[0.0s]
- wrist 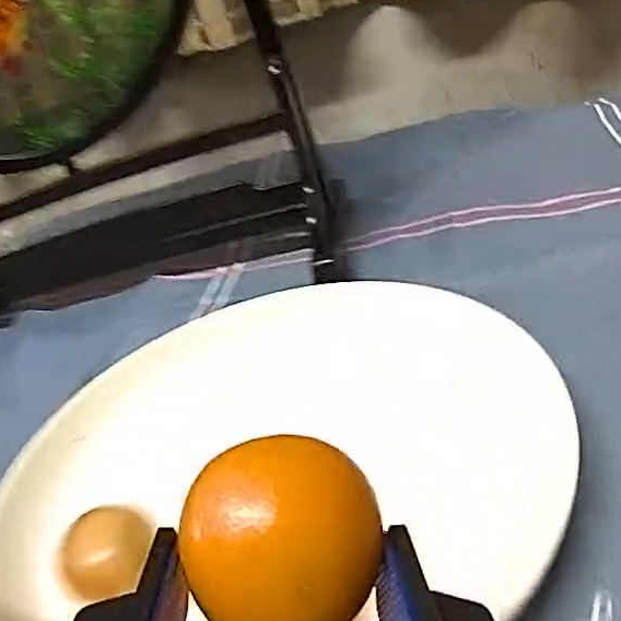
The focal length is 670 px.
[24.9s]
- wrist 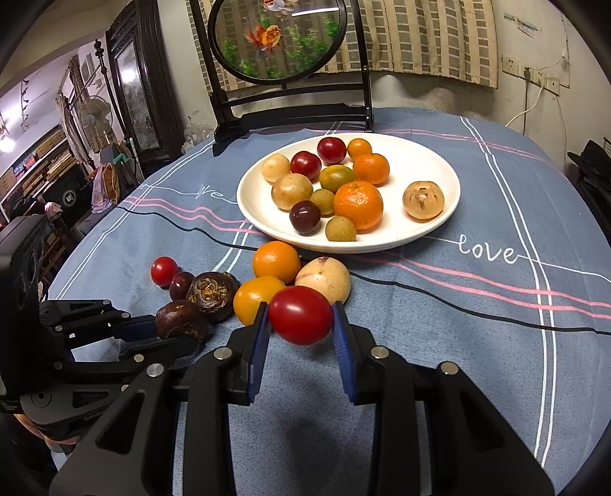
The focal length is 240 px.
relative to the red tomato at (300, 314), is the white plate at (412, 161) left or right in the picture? right
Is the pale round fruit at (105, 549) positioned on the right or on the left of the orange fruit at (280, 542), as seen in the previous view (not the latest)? left
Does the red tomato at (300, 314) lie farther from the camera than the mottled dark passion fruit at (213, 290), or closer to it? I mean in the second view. closer
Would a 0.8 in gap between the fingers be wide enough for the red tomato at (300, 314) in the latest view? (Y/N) N
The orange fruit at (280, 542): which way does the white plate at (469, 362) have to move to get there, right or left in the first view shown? left
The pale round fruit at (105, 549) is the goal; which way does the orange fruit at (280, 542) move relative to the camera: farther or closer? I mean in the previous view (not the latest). farther
